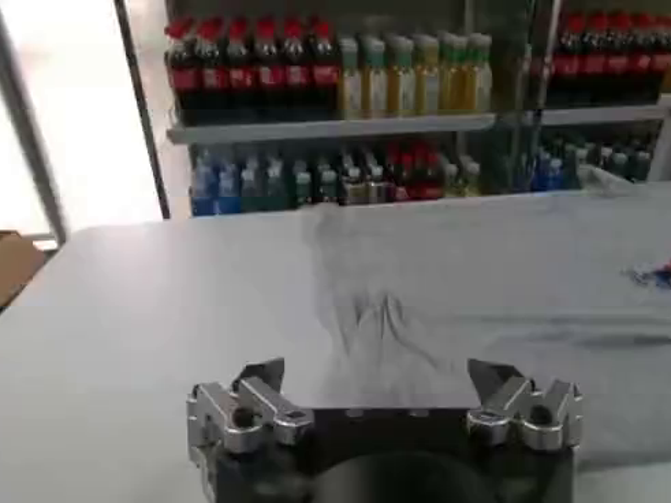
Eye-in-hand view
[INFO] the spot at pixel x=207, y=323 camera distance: 0.344 meters
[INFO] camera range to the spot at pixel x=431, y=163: 1.309 meters
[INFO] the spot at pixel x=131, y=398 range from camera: 0.277 meters
